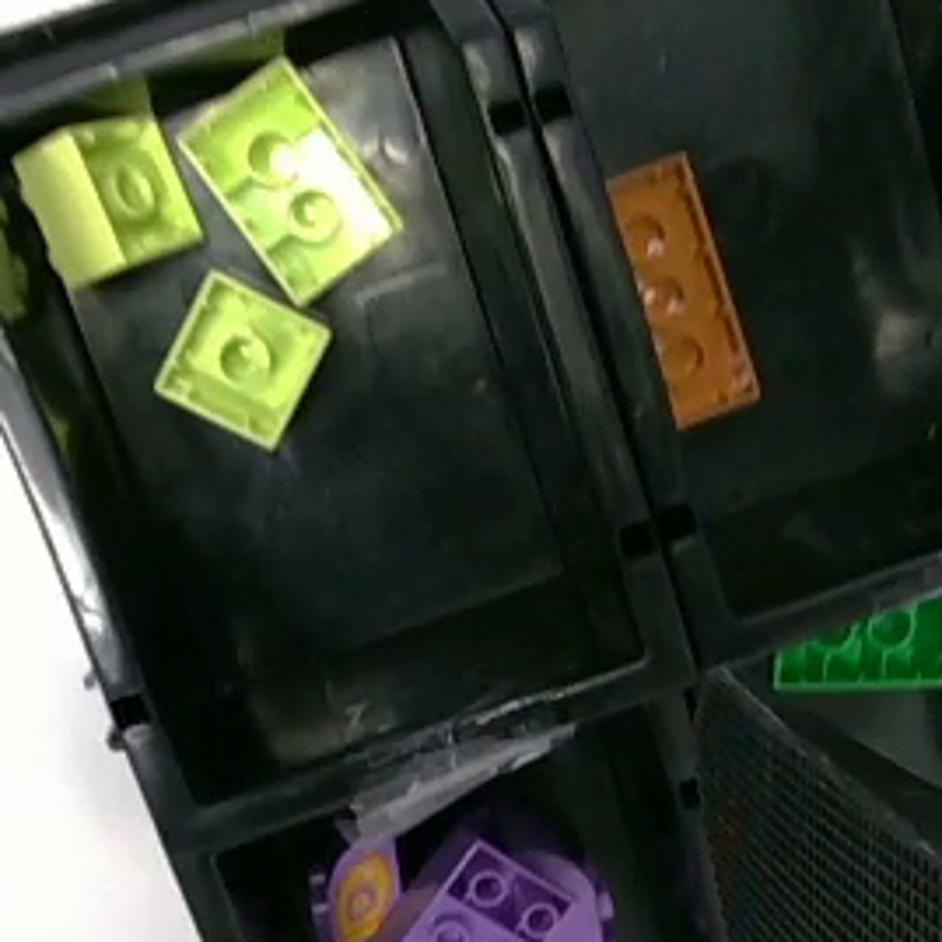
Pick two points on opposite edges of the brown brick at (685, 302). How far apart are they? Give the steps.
Actual span ≈ 6.5 cm
Endpoints: (644, 167), (721, 415)
Apparent span = √((721 − 644)² + (415 − 167)²) = 260 px
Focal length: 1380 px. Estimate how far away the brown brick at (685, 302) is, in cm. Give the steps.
Depth = focal length × actual span ÷ apparent span = 1380 × 6.5 ÷ 260 = 34.5 cm
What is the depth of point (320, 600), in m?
0.362
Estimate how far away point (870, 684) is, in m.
0.359
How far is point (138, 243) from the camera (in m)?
0.321
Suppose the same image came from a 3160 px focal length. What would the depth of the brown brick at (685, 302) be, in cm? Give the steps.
Depth = focal length × actual span ÷ apparent span = 3160 × 6.5 ÷ 260 = 79.0 cm
